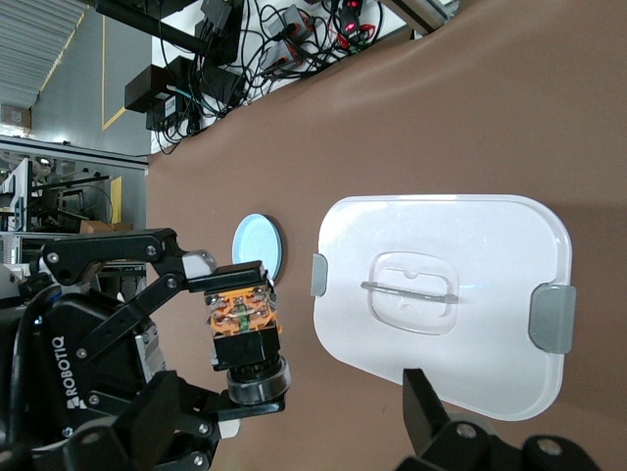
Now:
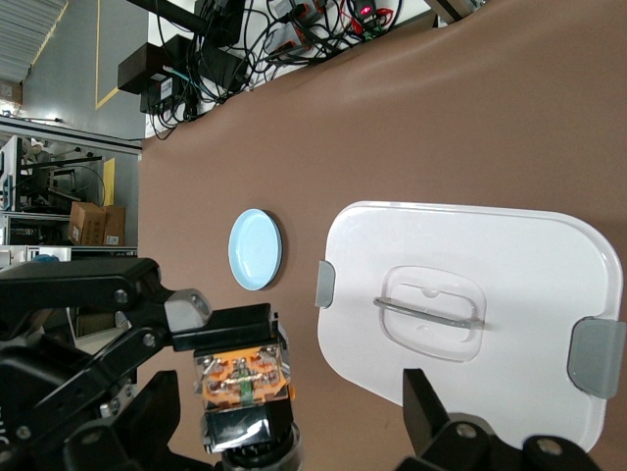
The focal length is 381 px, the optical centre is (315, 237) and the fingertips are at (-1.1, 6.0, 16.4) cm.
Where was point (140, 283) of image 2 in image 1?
[164, 242]
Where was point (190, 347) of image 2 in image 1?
[201, 289]
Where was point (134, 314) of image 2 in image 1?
[160, 265]
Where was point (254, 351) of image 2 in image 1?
[248, 291]
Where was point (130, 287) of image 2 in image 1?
[158, 244]
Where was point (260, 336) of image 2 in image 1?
[253, 280]
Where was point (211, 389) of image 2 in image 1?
[217, 320]
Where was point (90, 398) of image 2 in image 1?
[129, 326]
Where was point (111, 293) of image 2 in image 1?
[144, 248]
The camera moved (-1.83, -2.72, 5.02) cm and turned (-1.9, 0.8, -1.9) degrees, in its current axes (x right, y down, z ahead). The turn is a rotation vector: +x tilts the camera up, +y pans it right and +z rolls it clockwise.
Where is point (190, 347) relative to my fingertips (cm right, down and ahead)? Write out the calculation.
Match in image 1: (201, 289)
Lens distortion: small
Corrected for the turn = (201, 289) rotated by (1.9, -0.8, 1.9) degrees = (194, 272)
Parallax in y = 272 - 347 = -75 px
Pixels from centre = 272 - 237 = 35 px
Depth = (focal length * move down - pixels from centre * move ahead) / parallax = (381 * (-2.72) - 35 * 5.02) / (-75) = (-1036.32 - 175.7) / (-75) = -1212.02 / (-75) = 16.2 cm
Right of the camera = (x - centre x) * depth / focal length = (190 - 315) * 16.2 / 381 = -5.3 cm
Down from the camera = (y - centre y) * depth / focal length = (347 - 237) * 16.2 / 381 = 4.7 cm
Offset = (right, down, depth) - fingertips = (-5.3, 4.7, 16.2) - (-1.1, 6.0, 16.4) = (-4.2, -1.3, -0.2) cm
Between the fingers? maybe
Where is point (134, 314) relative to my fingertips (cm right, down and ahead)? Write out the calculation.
Match in image 1: (160, 265)
Lens distortion: small
Corrected for the turn = (160, 265) rotated by (1.9, -0.8, 1.9) degrees = (153, 247)
Parallax in y = 247 - 314 = -67 px
Pixels from centre = 247 - 237 = 10 px
Depth = (focal length * move down - pixels from centre * move ahead) / parallax = (381 * (-2.72) - 10 * 5.02) / (-67) = (-1036.32 - 50.2) / (-67) = -1086.52 / (-67) = 16.2 cm
Right of the camera = (x - centre x) * depth / focal length = (134 - 315) * 16.2 / 381 = -7.7 cm
Down from the camera = (y - centre y) * depth / focal length = (314 - 237) * 16.2 / 381 = 3.3 cm
Offset = (right, down, depth) - fingertips = (-7.7, 3.3, 16.2) - (-1.1, 6.0, 16.4) = (-6.6, -2.7, -0.2) cm
Between the fingers? no
